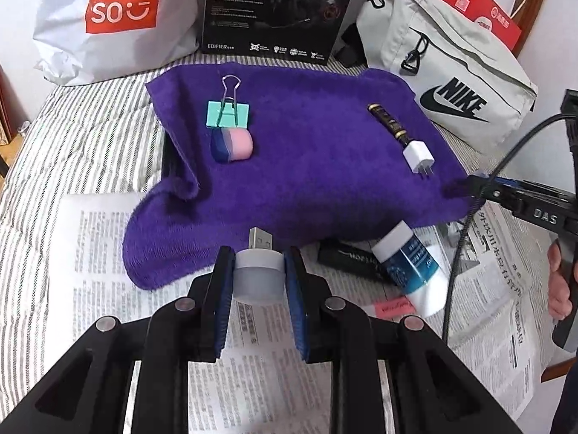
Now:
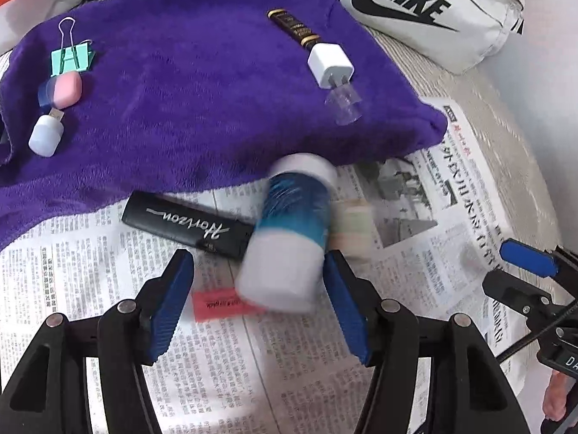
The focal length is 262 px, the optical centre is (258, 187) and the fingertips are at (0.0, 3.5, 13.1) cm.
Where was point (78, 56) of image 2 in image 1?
[238, 113]
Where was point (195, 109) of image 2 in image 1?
[345, 178]
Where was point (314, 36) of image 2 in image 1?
[403, 131]
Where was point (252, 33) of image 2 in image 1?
[362, 122]
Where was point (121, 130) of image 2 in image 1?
[298, 188]
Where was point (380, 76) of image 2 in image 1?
[446, 166]
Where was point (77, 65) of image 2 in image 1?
[236, 122]
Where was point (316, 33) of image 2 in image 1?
[404, 128]
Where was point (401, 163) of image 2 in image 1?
[458, 224]
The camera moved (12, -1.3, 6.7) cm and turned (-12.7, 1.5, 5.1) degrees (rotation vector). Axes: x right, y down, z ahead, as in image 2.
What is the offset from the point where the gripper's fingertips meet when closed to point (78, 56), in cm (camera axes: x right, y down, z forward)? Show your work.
In image 1: (238, 113)
Lens distortion: too large to triangulate
Estimated depth ≈ 16.7 cm
Right of the camera ≈ -15.7 cm
Down from the camera ≈ -11.5 cm
Offset = (right, down, depth) - fingertips = (-15.7, -11.5, 16.7) - (0.0, 3.5, 13.1) = (-15.7, -15.0, 3.6) cm
Would closing now pinch that exact spot? no
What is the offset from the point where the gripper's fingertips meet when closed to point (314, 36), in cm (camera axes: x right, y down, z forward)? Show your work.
In image 1: (403, 131)
Lens distortion: too large to triangulate
Estimated depth ≈ 21.5 cm
Right of the camera ≈ 5.3 cm
Down from the camera ≈ -14.3 cm
Offset = (right, down, depth) - fingertips = (5.3, -14.3, 21.5) - (0.0, 3.5, 13.1) = (5.3, -17.8, 8.4) cm
Would closing now pinch that exact spot? no
